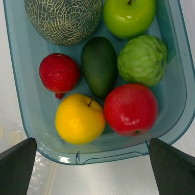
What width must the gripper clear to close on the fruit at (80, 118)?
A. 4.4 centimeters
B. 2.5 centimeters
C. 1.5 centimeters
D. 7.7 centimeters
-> D.
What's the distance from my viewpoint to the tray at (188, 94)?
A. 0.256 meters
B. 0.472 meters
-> A.
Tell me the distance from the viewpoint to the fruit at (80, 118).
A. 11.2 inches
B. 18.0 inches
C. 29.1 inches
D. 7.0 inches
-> A.
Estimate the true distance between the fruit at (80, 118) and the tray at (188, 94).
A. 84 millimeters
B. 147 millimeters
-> B.
